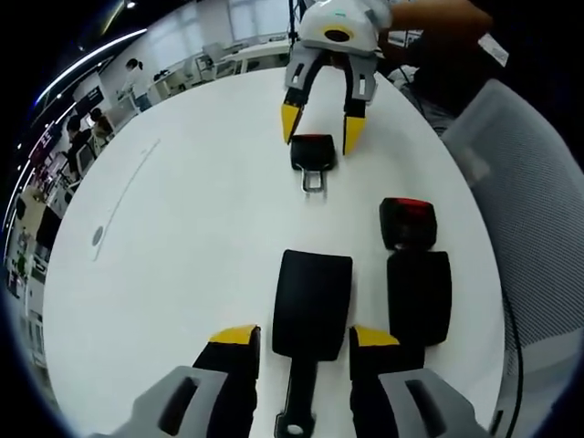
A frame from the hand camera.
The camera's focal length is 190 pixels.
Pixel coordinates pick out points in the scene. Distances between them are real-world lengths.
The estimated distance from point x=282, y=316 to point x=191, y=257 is 0.12 m.
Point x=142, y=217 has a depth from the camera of 0.21 m.
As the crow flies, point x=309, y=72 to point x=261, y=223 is 0.18 m.
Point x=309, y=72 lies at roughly 0.17 m from the camera.
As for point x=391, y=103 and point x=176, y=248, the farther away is point x=391, y=103.
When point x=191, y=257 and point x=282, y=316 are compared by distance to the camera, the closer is point x=282, y=316.
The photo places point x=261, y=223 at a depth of 0.19 m.
